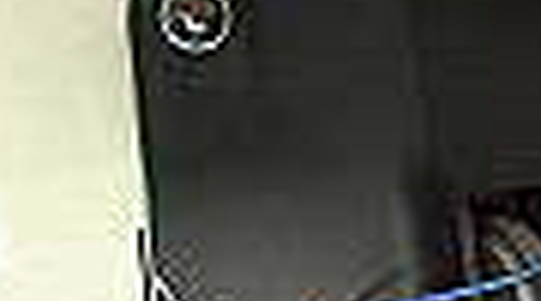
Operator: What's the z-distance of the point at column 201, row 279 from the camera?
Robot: 40.9cm
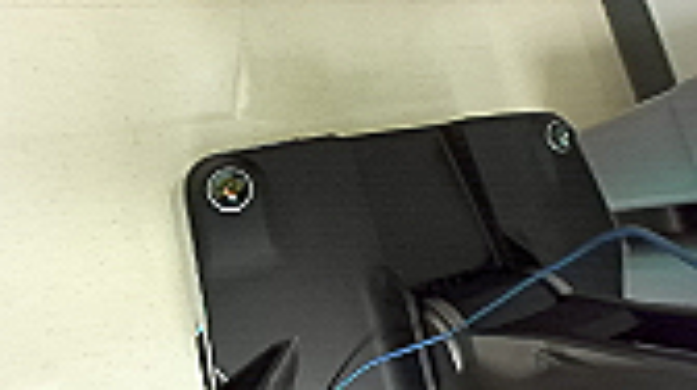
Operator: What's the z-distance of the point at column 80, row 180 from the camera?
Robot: 66.7cm
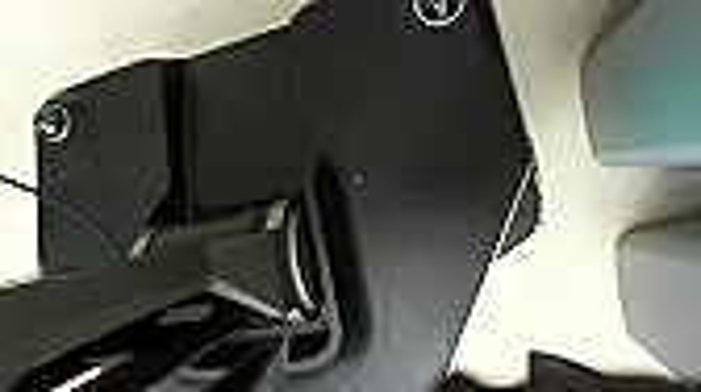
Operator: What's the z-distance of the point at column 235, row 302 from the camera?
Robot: 29.7cm
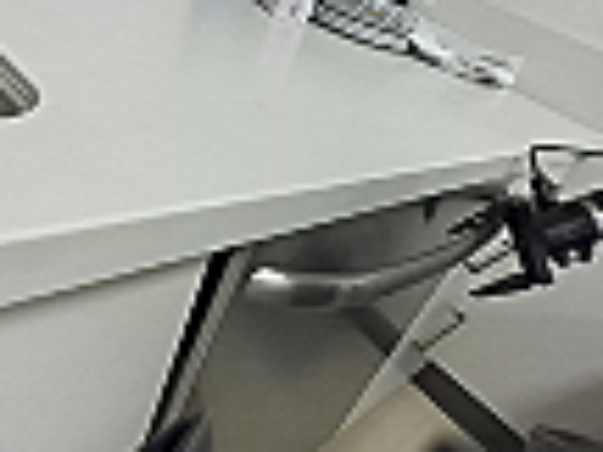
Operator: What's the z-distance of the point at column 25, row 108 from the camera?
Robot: 33.8cm
